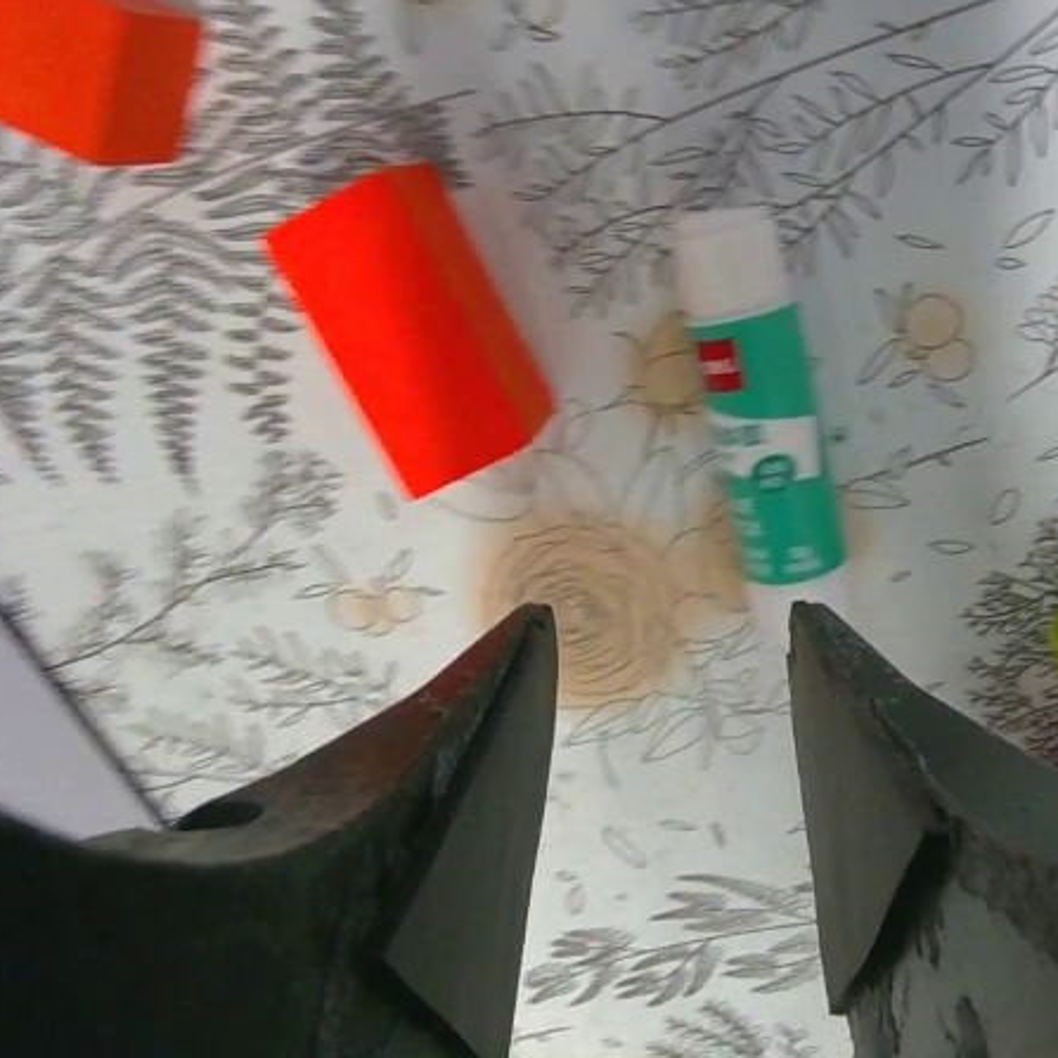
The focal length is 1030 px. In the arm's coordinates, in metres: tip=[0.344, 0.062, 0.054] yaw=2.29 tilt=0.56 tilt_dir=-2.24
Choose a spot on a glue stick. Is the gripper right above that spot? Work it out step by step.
Glue stick: at (763, 429)
Spot straight below the gripper: (702, 512)
Offset right in the image ≈ 0.012 m
Offset up in the image ≈ 0.021 m
Image right, in the arm's axes = (cos(yaw), sin(yaw)) = (cos(2.29), sin(2.29)) = (-0.659, 0.752)
Image up, in the arm's axes = (-sin(yaw), cos(yaw)) = (-0.752, -0.659)
Move = offset right · image right + offset up · image up = 0.012 · (-0.659, 0.752) + 0.021 · (-0.752, -0.659) = (-0.024, -0.005) m
Target = tip + move = (0.344, 0.062) + (-0.024, -0.005) = (0.320, 0.057) m
Length of the move = √((-0.024)² + (-0.005)²) = 0.025 m
Lined up (within 0.02 m)? 0.025 ≥ 0.02, so no
